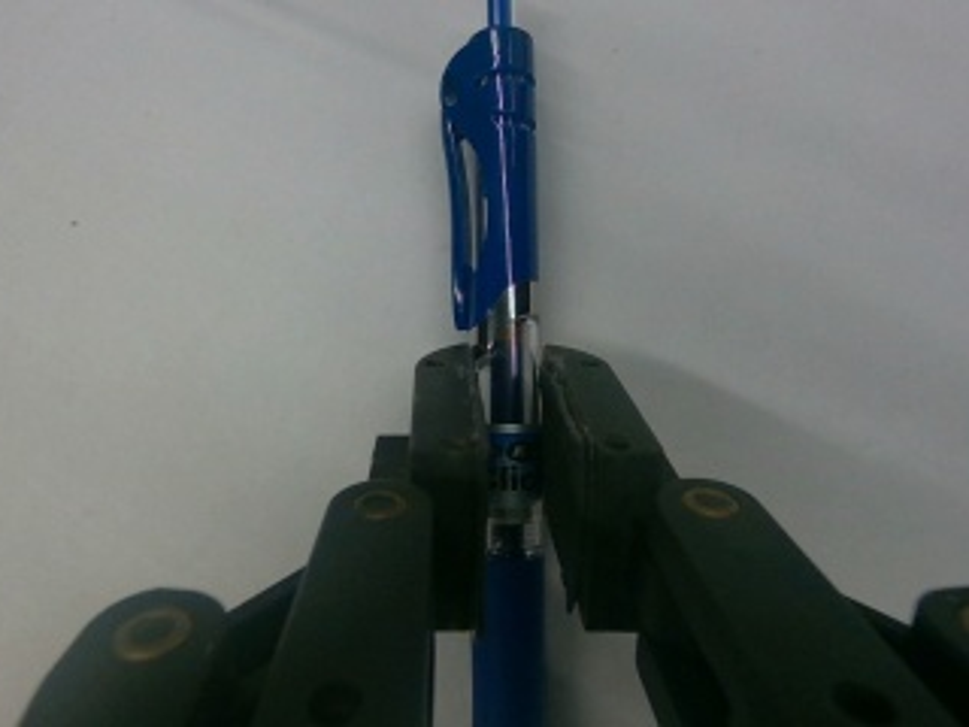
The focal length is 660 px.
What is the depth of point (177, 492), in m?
0.125
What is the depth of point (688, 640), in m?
0.061
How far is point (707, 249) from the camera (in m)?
0.113
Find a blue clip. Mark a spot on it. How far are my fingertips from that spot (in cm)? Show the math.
Where the fingertips would meet: pixel (501, 401), depth ~ 11.2 cm
Blue clip: pixel (489, 83), depth ~ 9.0 cm
Ahead = object depth - fingertip depth = 9.0 - 11.2 = -2.2 cm
Right of the fingertips ~ -0.3 cm
Down from the fingertips ~ -4.5 cm
Distance = sqrt(ahead**2 + right**2 + down**2) = sqrt((-2.2)**2 + (-0.3)**2 + (-4.5)**2) = 5.0 cm
